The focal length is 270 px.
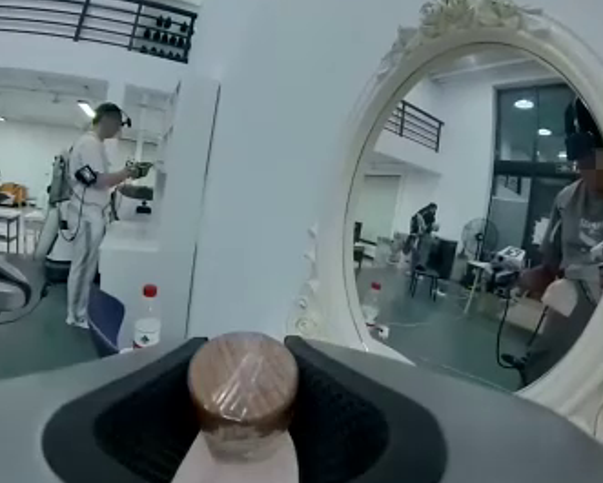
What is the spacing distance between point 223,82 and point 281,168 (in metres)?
1.190

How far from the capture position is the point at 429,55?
1.363 feet

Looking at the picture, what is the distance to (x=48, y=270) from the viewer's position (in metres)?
2.213

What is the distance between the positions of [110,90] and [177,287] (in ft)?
10.340

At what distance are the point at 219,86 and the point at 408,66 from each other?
158.2 centimetres

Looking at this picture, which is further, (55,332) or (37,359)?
(55,332)

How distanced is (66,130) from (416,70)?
5.492 m

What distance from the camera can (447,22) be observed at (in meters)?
0.353

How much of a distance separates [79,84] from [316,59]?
4370mm

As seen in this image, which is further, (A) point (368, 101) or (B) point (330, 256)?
(B) point (330, 256)

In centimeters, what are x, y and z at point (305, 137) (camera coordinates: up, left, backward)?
(27.8, -1.5, -71.2)

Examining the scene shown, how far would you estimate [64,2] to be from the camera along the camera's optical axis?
2.209 metres

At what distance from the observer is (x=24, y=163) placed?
126.33 inches

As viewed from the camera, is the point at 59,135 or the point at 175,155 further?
the point at 59,135

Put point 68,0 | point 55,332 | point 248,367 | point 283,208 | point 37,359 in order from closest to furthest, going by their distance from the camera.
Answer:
point 248,367
point 283,208
point 37,359
point 55,332
point 68,0

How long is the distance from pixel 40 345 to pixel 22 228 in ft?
8.849

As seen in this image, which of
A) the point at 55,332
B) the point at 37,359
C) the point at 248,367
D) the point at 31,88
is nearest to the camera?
the point at 248,367

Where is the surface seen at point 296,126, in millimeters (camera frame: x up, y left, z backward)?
(331, 9, -758)

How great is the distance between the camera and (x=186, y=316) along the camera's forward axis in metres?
1.882

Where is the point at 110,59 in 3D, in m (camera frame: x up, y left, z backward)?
(2.532, 2.588, -2.745)

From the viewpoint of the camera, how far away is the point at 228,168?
131.8cm

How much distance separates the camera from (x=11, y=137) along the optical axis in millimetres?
2991

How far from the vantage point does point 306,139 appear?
706 millimetres
